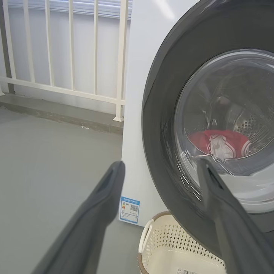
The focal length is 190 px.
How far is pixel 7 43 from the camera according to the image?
4.155ft

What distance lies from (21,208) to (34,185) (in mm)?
127

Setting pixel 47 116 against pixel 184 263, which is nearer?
pixel 184 263

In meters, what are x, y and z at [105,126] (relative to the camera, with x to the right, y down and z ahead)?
(-0.202, -0.070, 1.273)

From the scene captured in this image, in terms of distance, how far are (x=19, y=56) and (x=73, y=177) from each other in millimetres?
960

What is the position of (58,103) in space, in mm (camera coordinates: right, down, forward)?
(-566, -244, 1431)

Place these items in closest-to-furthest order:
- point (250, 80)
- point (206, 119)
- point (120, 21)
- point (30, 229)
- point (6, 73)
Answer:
point (250, 80)
point (206, 119)
point (30, 229)
point (120, 21)
point (6, 73)

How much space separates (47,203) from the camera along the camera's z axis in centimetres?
74.6

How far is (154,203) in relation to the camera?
575 mm

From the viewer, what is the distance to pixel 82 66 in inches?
47.65

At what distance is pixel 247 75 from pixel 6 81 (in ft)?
5.017

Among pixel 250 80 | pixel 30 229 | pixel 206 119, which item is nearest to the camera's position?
pixel 250 80

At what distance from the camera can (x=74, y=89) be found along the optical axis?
1.286 m

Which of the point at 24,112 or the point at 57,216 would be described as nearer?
the point at 57,216

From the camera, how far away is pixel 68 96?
1379mm

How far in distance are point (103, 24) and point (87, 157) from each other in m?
0.766

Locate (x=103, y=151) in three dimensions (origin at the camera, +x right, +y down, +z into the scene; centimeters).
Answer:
(-19.1, 8.7, 111.3)

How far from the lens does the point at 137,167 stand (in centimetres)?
54.9

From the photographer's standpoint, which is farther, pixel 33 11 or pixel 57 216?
pixel 33 11

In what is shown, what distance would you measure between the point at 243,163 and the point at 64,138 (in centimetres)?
104.3

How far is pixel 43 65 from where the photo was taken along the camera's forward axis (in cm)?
128.3

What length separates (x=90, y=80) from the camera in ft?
4.049

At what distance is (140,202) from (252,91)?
17.93 inches
